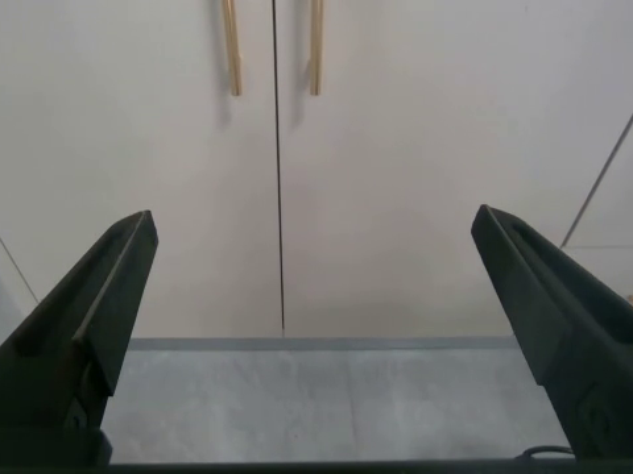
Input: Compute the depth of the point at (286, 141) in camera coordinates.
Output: Seen from the camera, the point at (286, 141) lies at a depth of 0.470 metres.
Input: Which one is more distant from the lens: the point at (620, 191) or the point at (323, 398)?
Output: In this photo, of the point at (620, 191) and the point at (323, 398), the more distant one is the point at (323, 398).
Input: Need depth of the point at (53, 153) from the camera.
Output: From where the picture was taken, the point at (53, 153) is about 0.455 metres away.
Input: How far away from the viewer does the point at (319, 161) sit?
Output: Along the camera's viewing axis, the point at (319, 161) is 0.491 metres out.
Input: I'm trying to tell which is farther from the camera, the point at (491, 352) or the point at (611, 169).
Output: Measured from the camera, the farther of the point at (491, 352) and the point at (611, 169) is the point at (491, 352).
